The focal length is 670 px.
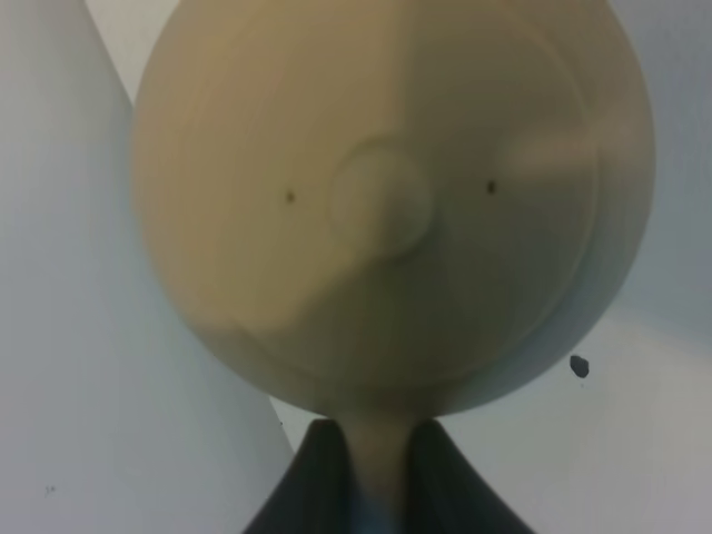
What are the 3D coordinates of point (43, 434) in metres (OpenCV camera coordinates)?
(-0.131, 0.072, 0.289)

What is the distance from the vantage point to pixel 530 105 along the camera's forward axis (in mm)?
92

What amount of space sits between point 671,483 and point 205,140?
7.93 inches

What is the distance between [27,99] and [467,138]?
236 millimetres

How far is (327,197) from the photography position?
94 millimetres

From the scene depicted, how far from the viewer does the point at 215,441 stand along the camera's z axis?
327 mm

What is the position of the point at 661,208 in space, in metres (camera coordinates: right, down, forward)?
(0.080, -0.015, 0.179)

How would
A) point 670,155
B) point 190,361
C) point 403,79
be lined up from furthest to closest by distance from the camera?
point 190,361, point 670,155, point 403,79

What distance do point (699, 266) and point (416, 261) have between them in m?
0.12

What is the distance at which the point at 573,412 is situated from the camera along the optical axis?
23.8 cm

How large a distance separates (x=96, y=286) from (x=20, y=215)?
42 mm

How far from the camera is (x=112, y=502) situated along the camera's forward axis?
30.5 centimetres

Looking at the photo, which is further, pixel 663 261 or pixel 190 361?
pixel 190 361

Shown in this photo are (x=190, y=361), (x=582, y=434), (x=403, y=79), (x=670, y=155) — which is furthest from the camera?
(x=190, y=361)

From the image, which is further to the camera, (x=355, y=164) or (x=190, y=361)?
(x=190, y=361)

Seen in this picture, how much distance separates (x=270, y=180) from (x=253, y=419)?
0.26 meters

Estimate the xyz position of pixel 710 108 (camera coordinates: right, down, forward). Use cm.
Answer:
(8.4, -3.7, 16.2)

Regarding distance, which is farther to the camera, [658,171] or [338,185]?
[658,171]

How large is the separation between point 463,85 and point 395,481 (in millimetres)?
57

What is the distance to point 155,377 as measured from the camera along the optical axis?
0.31m

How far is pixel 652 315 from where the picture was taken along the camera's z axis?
198 millimetres

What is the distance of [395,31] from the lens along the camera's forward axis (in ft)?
0.29

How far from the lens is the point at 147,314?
306 millimetres
